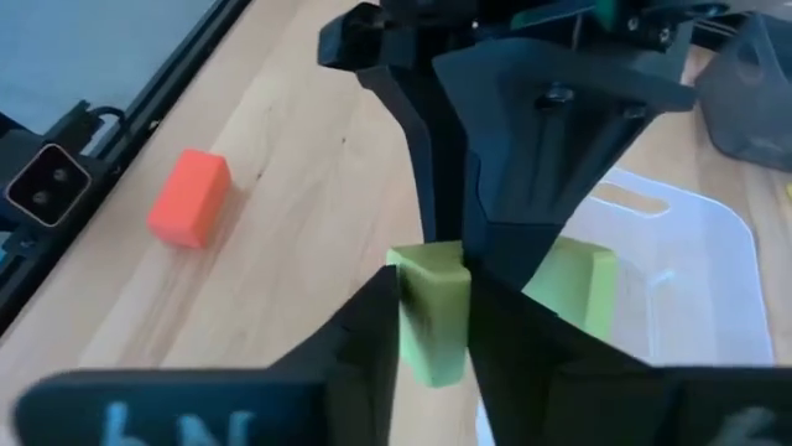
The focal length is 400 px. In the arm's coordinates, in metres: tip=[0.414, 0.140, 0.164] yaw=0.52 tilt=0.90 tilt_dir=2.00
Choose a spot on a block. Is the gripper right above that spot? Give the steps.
Block: pixel (431, 291)
Spot straight below the gripper: (433, 293)
Gap right in the picture ≈ -0.004 m
Gap up in the picture ≈ -0.005 m
Picture right, in the arm's axes = (cos(yaw), sin(yaw)) = (cos(0.52), sin(0.52)) = (0.868, 0.497)
Picture up, in the arm's axes = (-sin(yaw), cos(yaw)) = (-0.497, 0.868)
Move = gap right × picture right + gap up × picture up = -0.004 × (0.868, 0.497) + (-0.005) × (-0.497, 0.868) = (-0.001, -0.006) m
Target = tip + move = (0.414, 0.140) + (-0.001, -0.006) = (0.413, 0.134) m
Length of the move = √((-0.001)² + (-0.006)²) = 0.006 m
Lined up (within 0.02 m)? 0.006 < 0.02, so yes
